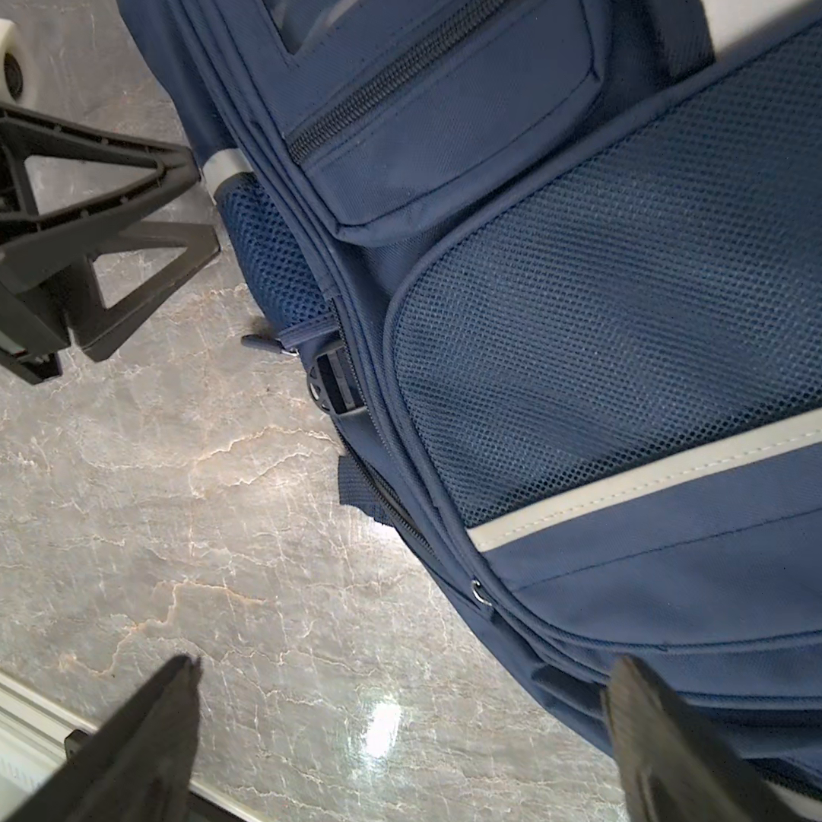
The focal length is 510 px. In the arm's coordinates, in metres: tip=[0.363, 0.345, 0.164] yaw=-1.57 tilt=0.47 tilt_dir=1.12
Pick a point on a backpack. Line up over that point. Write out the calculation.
Backpack: at (678, 266)
Going straight down, the gripper lands at: (511, 480)
Offset right in the image ≈ 0.044 m
Offset up in the image ≈ 0.070 m
Image right, in the arm's axes = (cos(yaw), sin(yaw)) = (cos(-1.57), sin(-1.57)) = (0.001, -1.000)
Image up, in the arm's axes = (-sin(yaw), cos(yaw)) = (1.000, 0.001)
Move = offset right · image right + offset up · image up = 0.044 · (0.001, -1.000) + 0.070 · (1.000, 0.001) = (0.070, -0.044) m
Target = tip + move = (0.363, 0.345) + (0.070, -0.044) = (0.433, 0.301) m
Distance to move = √(0.070² + (-0.044)²) = 0.083 m
Lined up already (within 0.02 m)? 0.083 ≥ 0.02, so no
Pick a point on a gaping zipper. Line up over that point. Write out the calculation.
Gaping zipper: at (359, 98)
Going straight down, the gripper lands at: (511, 480)
Offset right in the image ≈ -0.056 m
Offset up in the image ≈ 0.119 m
Image right, in the arm's axes = (cos(yaw), sin(yaw)) = (cos(-1.57), sin(-1.57)) = (0.001, -1.000)
Image up, in the arm's axes = (-sin(yaw), cos(yaw)) = (1.000, 0.001)
Move = offset right · image right + offset up · image up = -0.056 · (0.001, -1.000) + 0.119 · (1.000, 0.001) = (0.119, 0.056) m
Target = tip + move = (0.363, 0.345) + (0.119, 0.056) = (0.482, 0.401) m
Distance to move = √(0.119² + 0.056²) = 0.132 m
Lined up already (within 0.02 m)? 0.132 ≥ 0.02, so no
